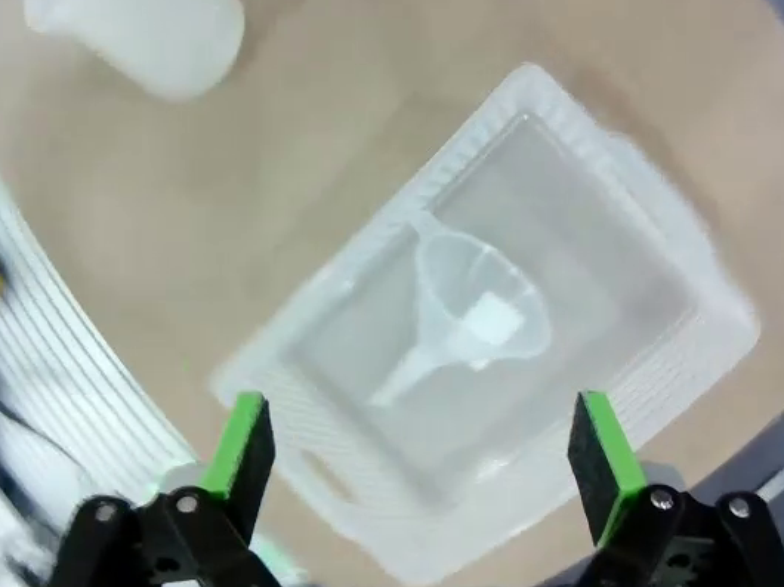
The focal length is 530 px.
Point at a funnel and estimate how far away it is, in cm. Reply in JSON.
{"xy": [480, 308], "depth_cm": 37.5}
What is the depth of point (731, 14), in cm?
31.1
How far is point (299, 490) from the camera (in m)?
0.34
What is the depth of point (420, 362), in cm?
38.9
